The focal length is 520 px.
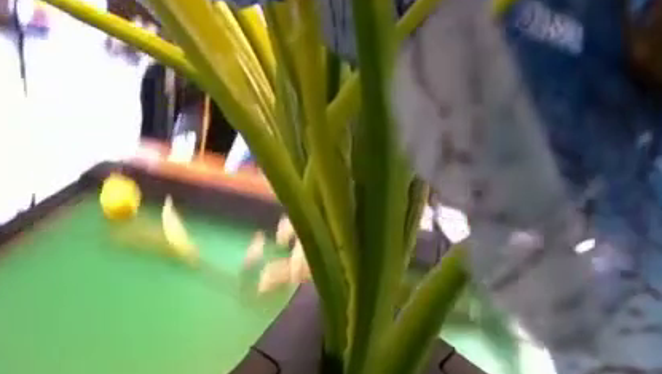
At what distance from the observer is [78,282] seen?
1.547 feet

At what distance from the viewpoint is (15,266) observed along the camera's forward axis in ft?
1.554

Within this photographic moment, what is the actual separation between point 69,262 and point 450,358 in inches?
20.12

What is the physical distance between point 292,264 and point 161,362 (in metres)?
0.189

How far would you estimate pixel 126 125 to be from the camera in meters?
2.481

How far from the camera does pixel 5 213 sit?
20.56 inches

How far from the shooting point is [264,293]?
1.673ft

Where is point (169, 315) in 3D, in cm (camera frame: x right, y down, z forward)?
(-14.6, 11.6, 45.2)

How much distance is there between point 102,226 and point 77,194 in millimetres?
88

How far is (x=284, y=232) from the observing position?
1.942 feet

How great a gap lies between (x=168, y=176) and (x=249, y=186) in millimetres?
111

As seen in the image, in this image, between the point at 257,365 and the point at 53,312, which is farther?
the point at 53,312

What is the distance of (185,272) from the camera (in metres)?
0.518

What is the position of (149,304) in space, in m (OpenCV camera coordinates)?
(-0.169, 0.108, 0.461)

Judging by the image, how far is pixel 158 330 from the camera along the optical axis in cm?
43.2

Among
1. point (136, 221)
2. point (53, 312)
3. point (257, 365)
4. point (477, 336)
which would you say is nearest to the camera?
point (257, 365)

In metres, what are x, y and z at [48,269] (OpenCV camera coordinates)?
(-0.277, 0.080, 0.481)

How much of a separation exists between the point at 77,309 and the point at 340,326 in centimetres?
43.1

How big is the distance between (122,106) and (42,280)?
2192 mm

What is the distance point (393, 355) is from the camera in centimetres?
7.2

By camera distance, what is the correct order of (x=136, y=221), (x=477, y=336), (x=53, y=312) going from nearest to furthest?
1. (x=53, y=312)
2. (x=477, y=336)
3. (x=136, y=221)
